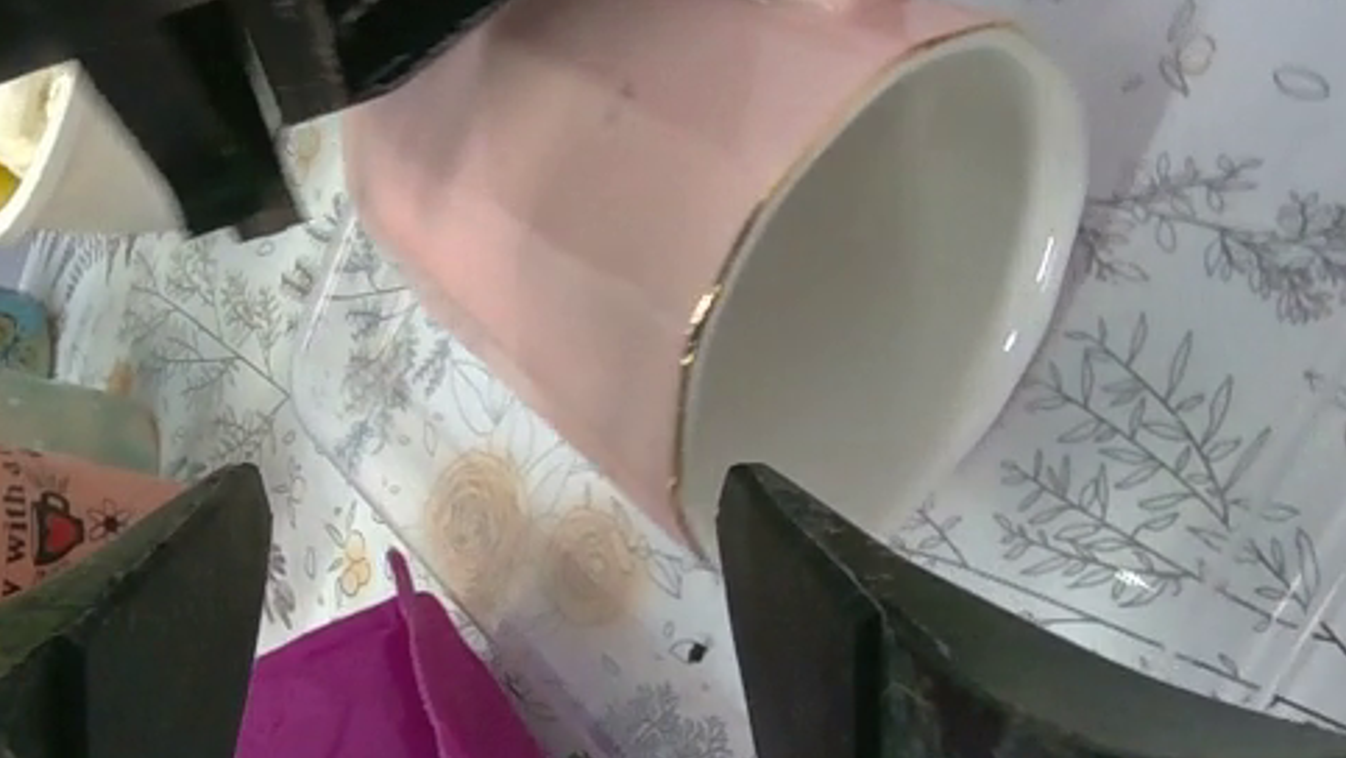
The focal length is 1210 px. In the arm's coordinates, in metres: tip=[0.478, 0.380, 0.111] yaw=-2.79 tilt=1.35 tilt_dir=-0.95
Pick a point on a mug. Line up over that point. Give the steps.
Mug: pixel (720, 182)
Going straight down, the gripper lands at: (622, 514)
Offset right in the picture ≈ 0.031 m
Offset up in the picture ≈ 0.033 m
Picture right, in the arm's axes = (cos(yaw), sin(yaw)) = (cos(-2.79), sin(-2.79)) = (-0.939, -0.344)
Picture up, in the arm's axes = (-sin(yaw), cos(yaw)) = (0.344, -0.939)
Move = offset right × picture right + offset up × picture up = 0.031 × (-0.939, -0.344) + 0.033 × (0.344, -0.939) = (-0.018, -0.042) m
Target = tip + move = (0.478, 0.380) + (-0.018, -0.042) = (0.460, 0.338) m
Length of the move = √((-0.018)² + (-0.042)²) = 0.046 m
Lined up already (within 0.02 m)? 0.046 ≥ 0.02, so no
